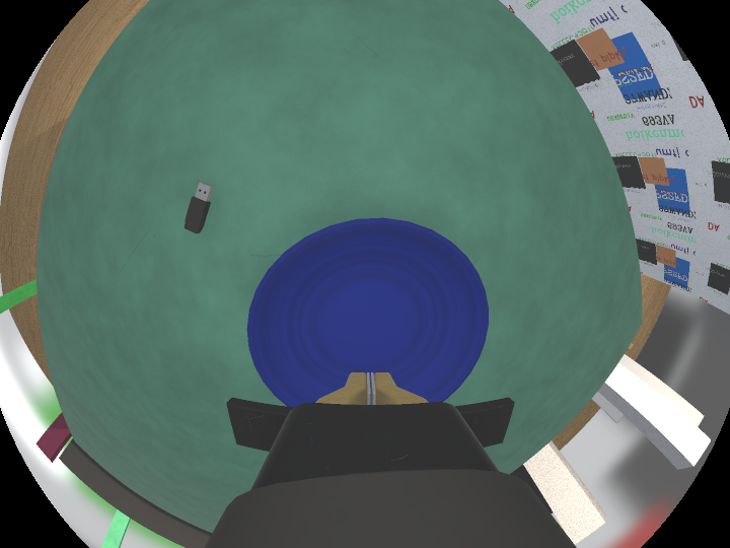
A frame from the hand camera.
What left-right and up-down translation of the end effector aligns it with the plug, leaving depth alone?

left: 13 cm, then up: 11 cm

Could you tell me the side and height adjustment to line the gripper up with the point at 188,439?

left: 26 cm, then down: 19 cm

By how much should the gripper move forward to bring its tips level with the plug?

3 cm

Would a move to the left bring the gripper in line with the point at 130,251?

yes

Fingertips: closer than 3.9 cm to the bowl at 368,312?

no

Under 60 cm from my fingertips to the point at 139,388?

yes

